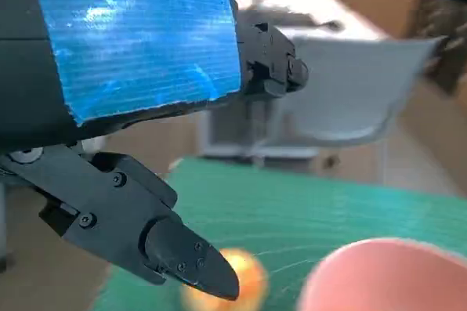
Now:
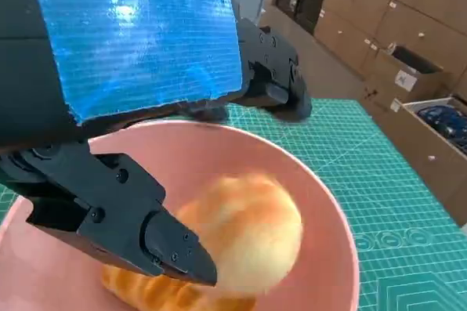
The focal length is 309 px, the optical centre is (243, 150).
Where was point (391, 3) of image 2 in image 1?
out of view
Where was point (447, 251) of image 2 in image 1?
out of view
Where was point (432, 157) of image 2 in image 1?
out of view
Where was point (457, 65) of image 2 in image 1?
out of view
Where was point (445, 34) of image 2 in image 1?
out of view
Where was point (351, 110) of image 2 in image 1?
out of view
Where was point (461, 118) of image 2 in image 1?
out of view
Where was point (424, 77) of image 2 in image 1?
out of view
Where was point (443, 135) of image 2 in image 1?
out of view
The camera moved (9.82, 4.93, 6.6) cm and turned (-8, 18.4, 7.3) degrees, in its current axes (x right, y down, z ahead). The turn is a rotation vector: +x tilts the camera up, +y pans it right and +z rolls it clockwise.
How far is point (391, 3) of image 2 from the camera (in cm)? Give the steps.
Same point in image 1: out of view, so can't triangulate
Depth by eye ≈ 169.0 cm
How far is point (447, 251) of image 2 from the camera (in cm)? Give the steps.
Same point in image 1: out of view, so can't triangulate
Depth by eye ≈ 31.3 cm
